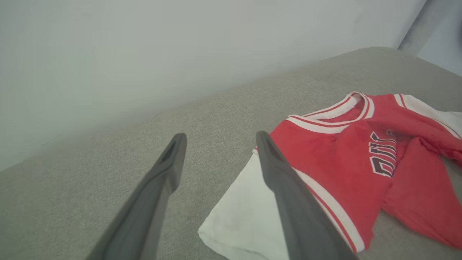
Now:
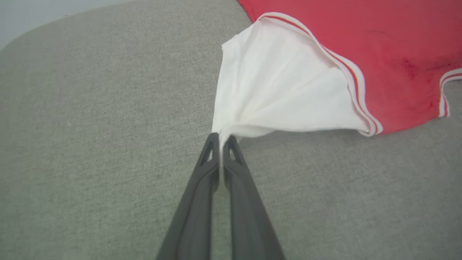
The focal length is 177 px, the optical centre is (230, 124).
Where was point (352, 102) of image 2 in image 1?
out of view
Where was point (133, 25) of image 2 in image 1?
[92, 188]
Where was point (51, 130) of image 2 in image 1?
out of view
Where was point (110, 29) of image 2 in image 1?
[69, 196]
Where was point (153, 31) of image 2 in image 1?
[113, 198]
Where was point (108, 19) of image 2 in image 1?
[66, 178]
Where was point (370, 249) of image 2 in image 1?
out of view
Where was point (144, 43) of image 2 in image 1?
[104, 219]
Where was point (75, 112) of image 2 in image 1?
out of view
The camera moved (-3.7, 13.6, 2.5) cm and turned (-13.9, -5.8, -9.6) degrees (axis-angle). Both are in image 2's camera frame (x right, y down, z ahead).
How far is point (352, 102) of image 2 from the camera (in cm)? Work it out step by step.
Same point in image 1: out of view, so can't triangulate
Estimated depth: about 14.8 cm
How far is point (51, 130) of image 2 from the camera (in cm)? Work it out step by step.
Same point in image 1: out of view, so can't triangulate
Estimated depth: about 16.1 cm
